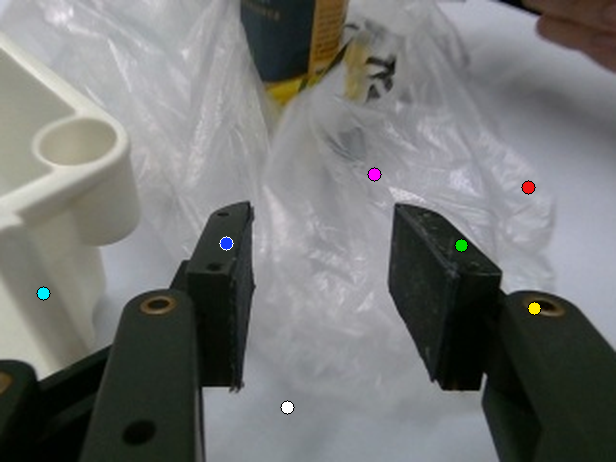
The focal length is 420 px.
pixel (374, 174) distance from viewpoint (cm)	21
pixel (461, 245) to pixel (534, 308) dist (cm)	2
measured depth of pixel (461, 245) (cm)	9
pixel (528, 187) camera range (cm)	22
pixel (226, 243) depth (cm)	8
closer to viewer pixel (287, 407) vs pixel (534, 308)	pixel (534, 308)
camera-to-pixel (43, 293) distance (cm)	8
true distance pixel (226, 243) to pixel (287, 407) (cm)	8
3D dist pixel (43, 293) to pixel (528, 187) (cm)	22
